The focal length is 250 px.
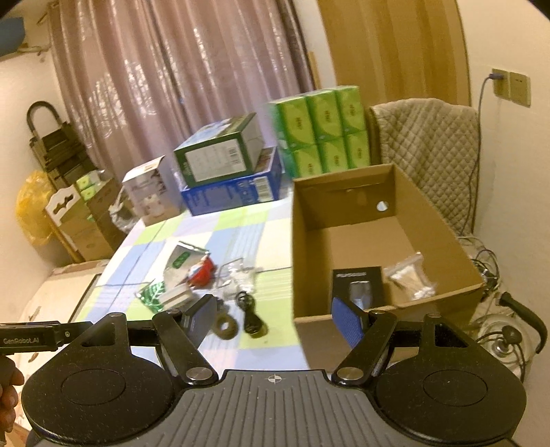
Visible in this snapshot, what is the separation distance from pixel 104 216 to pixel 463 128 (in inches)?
68.57

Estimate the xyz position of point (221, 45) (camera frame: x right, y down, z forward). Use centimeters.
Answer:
(-32.2, -119.1, 124.2)

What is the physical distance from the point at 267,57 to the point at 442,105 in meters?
1.09

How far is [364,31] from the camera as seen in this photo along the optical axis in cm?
55.5

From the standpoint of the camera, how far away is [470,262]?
232mm

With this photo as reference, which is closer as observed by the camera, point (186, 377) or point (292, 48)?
point (186, 377)

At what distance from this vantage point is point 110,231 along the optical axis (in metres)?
1.28

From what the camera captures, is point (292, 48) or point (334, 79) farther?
point (292, 48)

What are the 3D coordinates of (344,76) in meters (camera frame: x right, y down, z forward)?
(0.216, -0.495, 0.655)

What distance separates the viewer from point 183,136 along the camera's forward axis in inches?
62.31

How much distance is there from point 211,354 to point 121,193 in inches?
49.86

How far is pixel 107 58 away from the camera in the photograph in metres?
1.21

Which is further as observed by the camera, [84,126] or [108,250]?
[84,126]

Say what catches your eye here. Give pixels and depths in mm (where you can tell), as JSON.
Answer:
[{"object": "wall socket", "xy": [510, 88]}, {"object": "quilted throw", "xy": [426, 151], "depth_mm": 709}]

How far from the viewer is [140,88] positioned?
138.5 cm

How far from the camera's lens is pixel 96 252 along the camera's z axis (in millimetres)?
1269

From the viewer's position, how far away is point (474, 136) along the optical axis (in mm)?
644

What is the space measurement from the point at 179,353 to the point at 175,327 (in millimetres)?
18
